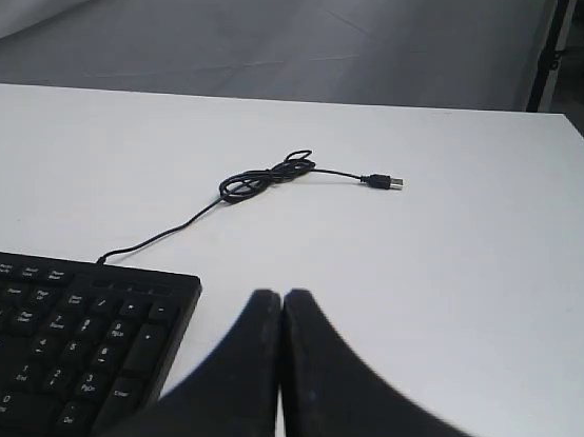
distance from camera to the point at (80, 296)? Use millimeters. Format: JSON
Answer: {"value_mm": 313}
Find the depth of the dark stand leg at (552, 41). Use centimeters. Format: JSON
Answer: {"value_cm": 94.6}
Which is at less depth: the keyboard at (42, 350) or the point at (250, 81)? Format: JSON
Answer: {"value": "keyboard at (42, 350)"}
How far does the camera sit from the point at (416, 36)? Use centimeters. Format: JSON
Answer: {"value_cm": 99.2}
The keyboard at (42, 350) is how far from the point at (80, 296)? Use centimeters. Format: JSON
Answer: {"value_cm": 4.2}
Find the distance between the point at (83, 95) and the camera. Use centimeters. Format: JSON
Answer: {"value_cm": 62.4}
